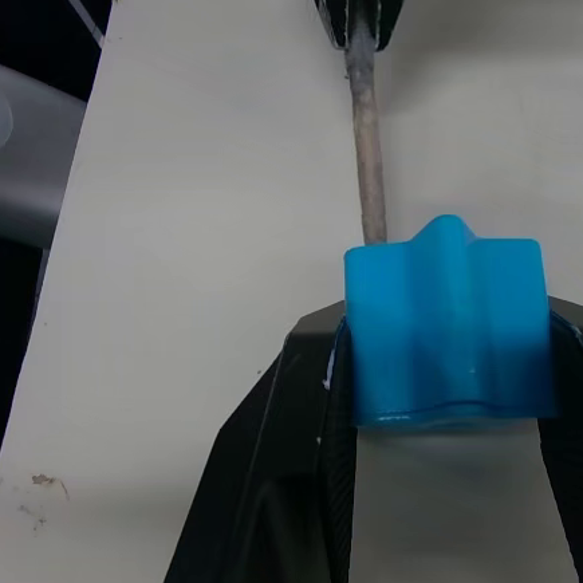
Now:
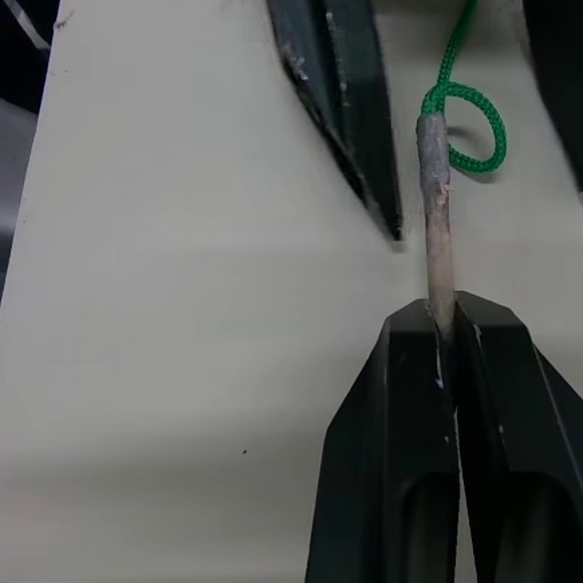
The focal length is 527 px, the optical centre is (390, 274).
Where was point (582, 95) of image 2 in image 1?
moved
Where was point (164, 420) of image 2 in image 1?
[197, 342]
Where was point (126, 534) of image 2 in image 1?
[156, 445]
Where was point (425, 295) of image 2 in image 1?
moved
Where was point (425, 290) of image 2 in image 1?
moved
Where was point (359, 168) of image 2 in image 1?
moved
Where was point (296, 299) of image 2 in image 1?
[328, 235]
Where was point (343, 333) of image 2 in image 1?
hidden
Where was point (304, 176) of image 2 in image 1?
[341, 121]
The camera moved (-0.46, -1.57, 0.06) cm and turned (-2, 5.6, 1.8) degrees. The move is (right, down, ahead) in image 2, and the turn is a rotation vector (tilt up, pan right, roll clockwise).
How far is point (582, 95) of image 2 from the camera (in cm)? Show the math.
Same point in image 1: it moved, so can't triangulate
Estimated depth ≈ 10.6 cm
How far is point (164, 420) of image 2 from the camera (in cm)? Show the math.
Same point in image 1: (197, 342)
Lens distortion: small
Without the rotation = (197, 342) rotated by (2, -5.6, -1.8) degrees = (139, 333)
Parallax in y = 333 − 420 = -87 px
Pixels from centre = 333 − 274 = 59 px
Depth = (focal length × move down − pixels from centre × move ahead) ÷ parallax = (527 × (-1.57) − 59 × 0.06) ÷ (-87) = (-827.39 − 3.54) ÷ (-87) = -830.93 ÷ (-87) = 9.6 cm
